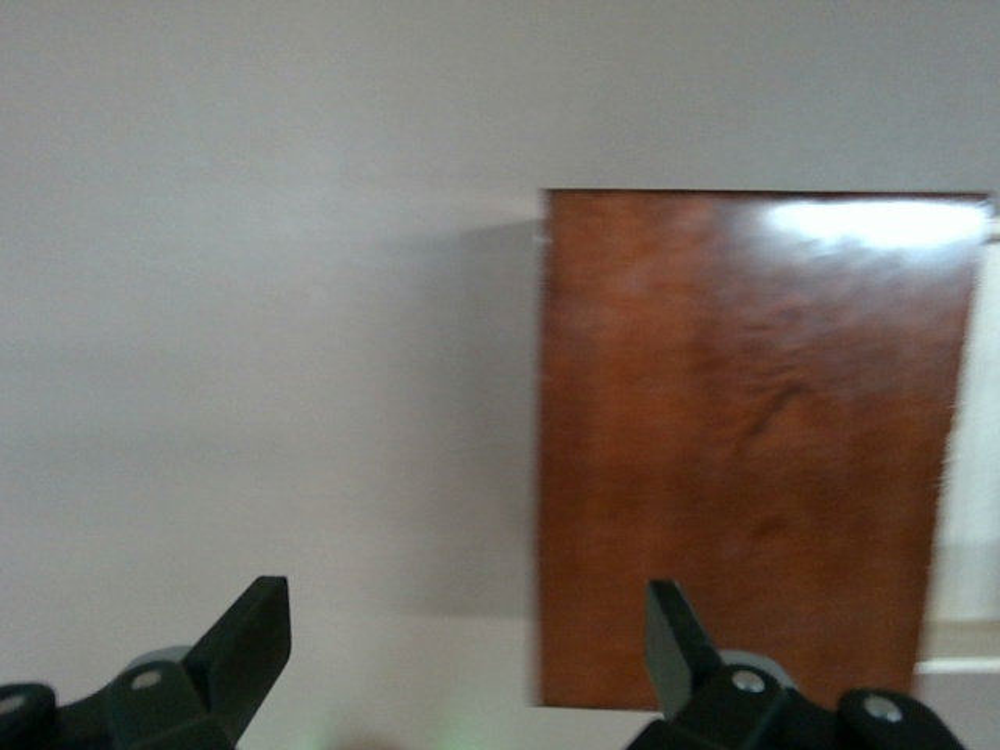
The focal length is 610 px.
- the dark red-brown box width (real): 0.250 m
